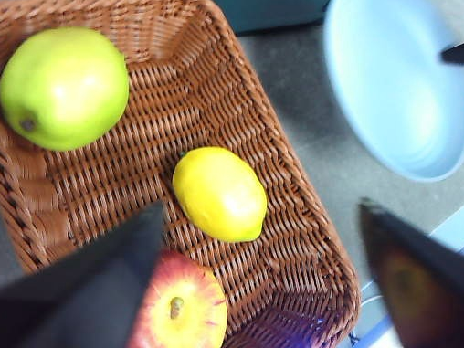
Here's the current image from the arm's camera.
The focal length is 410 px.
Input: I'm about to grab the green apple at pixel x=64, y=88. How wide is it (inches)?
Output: Approximately 3.1 in
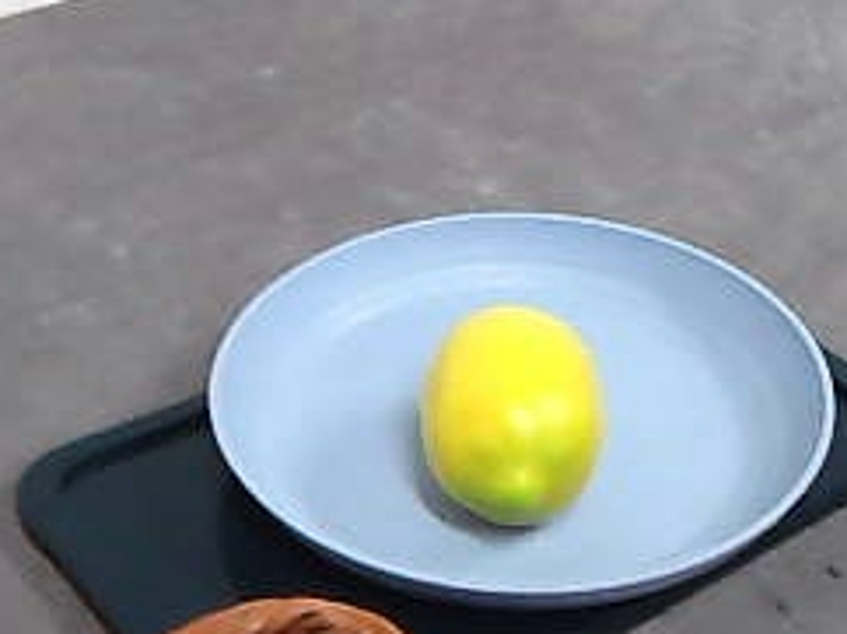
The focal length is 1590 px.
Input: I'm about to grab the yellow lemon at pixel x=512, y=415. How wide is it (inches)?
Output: Approximately 2.2 in
